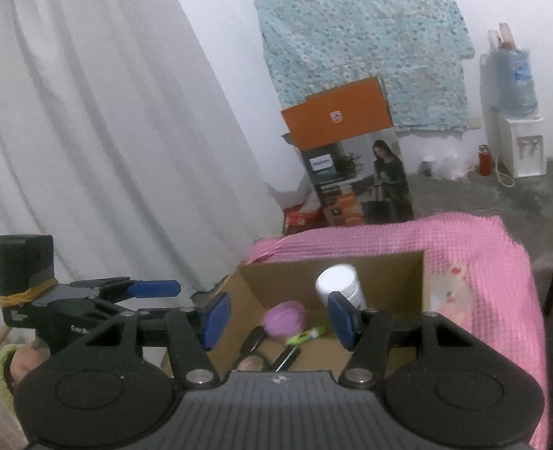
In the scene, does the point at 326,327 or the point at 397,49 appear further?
the point at 397,49

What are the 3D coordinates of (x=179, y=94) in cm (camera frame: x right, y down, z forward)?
(-53.8, -72.6, 132.2)

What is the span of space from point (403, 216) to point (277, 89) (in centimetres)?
118.3

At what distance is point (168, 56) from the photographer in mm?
1208

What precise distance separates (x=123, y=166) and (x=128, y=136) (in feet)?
0.478

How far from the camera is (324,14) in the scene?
126.2 centimetres

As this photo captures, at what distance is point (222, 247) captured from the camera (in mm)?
1511

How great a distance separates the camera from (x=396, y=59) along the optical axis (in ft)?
4.110

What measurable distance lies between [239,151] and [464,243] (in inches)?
49.68

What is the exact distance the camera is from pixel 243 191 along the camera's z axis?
5.268 ft

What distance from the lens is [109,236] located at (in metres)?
1.025

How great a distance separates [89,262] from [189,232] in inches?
21.76

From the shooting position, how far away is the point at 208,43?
1203mm

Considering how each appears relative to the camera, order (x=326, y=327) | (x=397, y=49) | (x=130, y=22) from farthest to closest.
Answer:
(x=397, y=49)
(x=130, y=22)
(x=326, y=327)

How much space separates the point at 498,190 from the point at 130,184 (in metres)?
1.861

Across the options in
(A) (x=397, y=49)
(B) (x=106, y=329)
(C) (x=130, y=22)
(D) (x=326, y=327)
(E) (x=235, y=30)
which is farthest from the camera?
(E) (x=235, y=30)

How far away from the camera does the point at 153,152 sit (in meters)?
1.207

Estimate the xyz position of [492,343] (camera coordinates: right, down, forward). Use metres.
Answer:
(0.269, 0.145, 0.234)

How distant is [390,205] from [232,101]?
3.139 ft

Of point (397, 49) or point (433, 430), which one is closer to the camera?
point (433, 430)

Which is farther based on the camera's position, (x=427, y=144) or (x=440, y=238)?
(x=427, y=144)

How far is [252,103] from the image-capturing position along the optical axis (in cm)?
148.4

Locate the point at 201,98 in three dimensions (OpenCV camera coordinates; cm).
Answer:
(-41.3, -69.5, 134.8)
